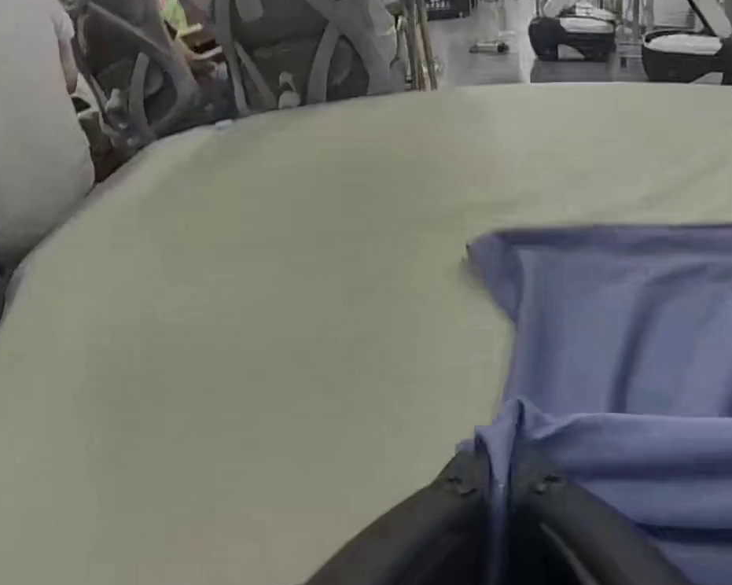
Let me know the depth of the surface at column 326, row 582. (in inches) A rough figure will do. 3 inches
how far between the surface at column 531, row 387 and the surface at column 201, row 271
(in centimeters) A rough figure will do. 38 centimeters
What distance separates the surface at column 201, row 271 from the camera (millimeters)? 493 millimeters
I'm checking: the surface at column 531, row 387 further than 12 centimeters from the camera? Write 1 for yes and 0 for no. 1
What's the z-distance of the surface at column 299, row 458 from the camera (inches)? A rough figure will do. 11 inches
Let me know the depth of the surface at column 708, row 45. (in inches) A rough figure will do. 76 inches
